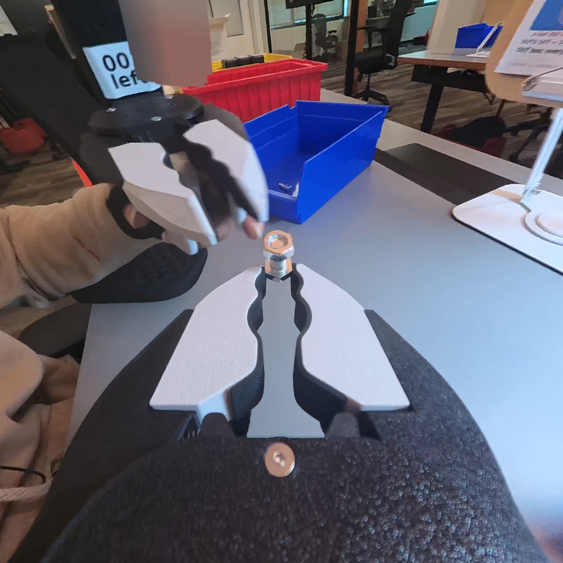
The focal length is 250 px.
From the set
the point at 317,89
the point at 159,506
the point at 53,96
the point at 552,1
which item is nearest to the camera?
the point at 159,506

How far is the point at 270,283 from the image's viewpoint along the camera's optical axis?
326mm

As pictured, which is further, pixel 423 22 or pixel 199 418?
pixel 423 22

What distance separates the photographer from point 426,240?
35.5 centimetres

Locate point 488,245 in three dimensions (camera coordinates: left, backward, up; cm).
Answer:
(-27.6, -33.7, 4.9)

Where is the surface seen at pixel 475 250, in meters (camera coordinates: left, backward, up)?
(-0.254, -0.333, 0.041)

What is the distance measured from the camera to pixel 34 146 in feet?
11.531

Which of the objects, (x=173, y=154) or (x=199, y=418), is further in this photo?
(x=173, y=154)

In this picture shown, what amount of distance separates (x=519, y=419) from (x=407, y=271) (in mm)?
173

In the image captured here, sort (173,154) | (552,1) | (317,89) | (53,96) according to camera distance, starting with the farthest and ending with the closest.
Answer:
(53,96)
(317,89)
(552,1)
(173,154)

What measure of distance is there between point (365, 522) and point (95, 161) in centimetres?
18.2

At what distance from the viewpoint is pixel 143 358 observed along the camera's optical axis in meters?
0.075

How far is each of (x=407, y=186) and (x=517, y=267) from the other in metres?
0.229

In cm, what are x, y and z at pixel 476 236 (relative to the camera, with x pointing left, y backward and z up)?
(-26.9, -35.0, 6.2)

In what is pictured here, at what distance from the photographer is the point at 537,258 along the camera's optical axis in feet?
1.008

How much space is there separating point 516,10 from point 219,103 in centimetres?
63.2

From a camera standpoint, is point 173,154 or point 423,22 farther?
point 423,22

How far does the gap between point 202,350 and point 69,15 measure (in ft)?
0.633

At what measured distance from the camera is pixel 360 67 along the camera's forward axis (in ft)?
9.809

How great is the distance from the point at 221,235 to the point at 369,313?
0.355ft

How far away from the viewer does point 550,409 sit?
0.201m

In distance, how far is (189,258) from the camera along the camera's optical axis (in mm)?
346

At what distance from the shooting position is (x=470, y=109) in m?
3.041
